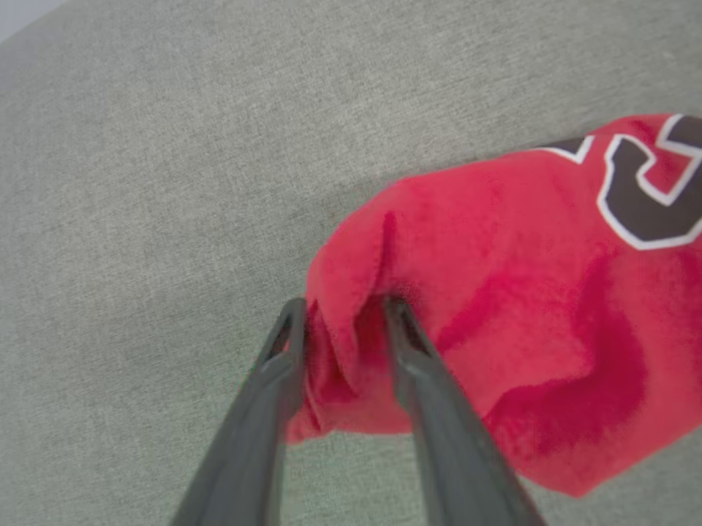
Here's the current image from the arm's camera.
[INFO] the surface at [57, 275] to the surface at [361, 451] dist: 0.18 m.
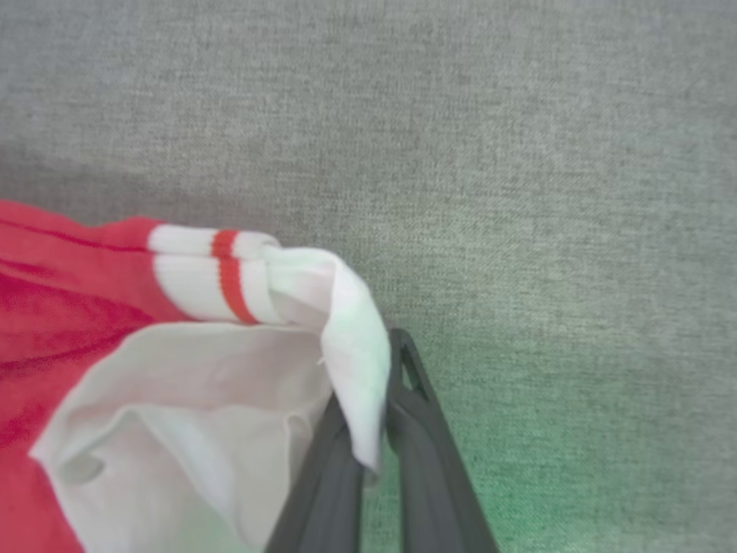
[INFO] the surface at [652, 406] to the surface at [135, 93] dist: 0.17 m.
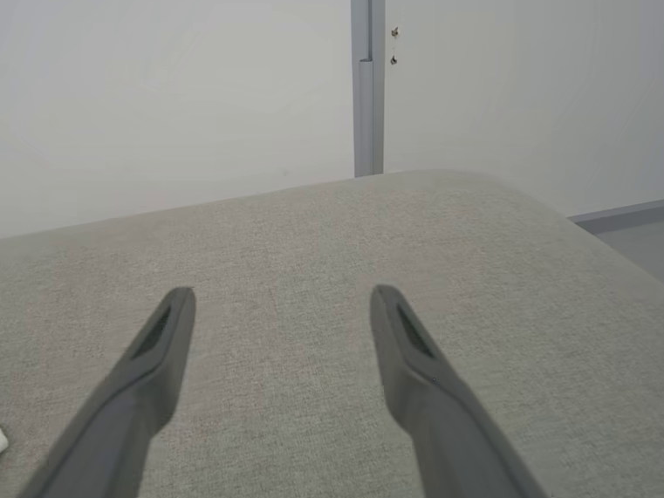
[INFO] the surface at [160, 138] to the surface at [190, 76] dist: 0.10 m.
